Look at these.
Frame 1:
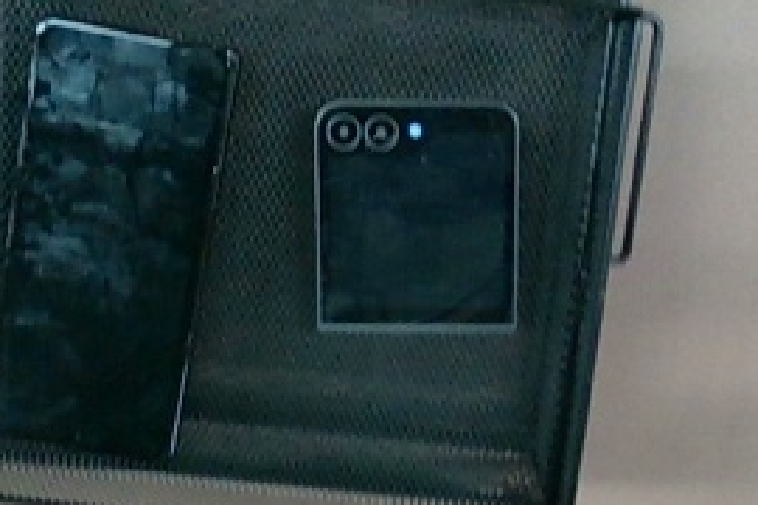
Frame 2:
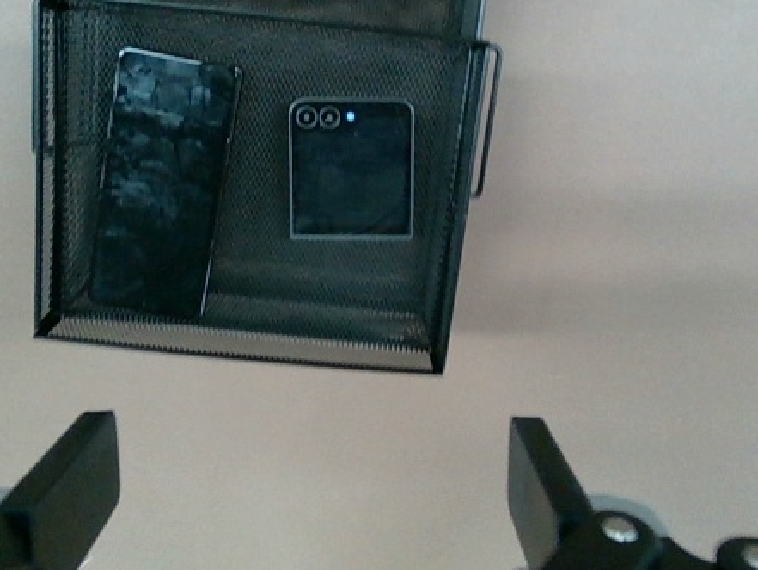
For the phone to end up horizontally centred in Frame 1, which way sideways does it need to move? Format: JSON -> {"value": "right"}
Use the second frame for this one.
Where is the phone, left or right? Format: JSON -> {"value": "left"}
